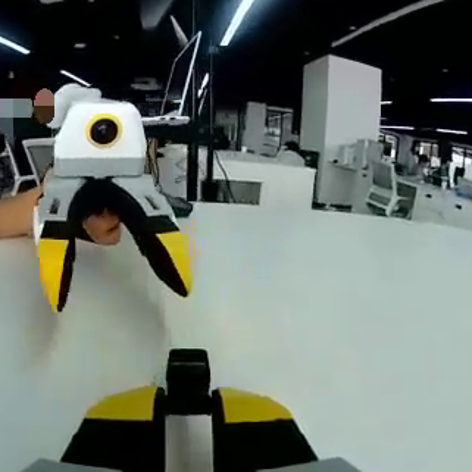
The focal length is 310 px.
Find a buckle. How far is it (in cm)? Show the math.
Pixel: (187, 372)
Edge pixels: (166, 382), (211, 382)
Size in pixels = 211 - 166 = 45 px
Actual size ≈ 2.0 cm
Depth = focal length * actual size / size in pixels = 310 * 2.0 / 45 = 13.8 cm
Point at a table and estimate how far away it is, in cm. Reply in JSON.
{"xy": [430, 346], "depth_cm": 19.1}
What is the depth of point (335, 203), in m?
4.24
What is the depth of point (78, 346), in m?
0.19
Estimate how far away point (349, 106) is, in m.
3.96
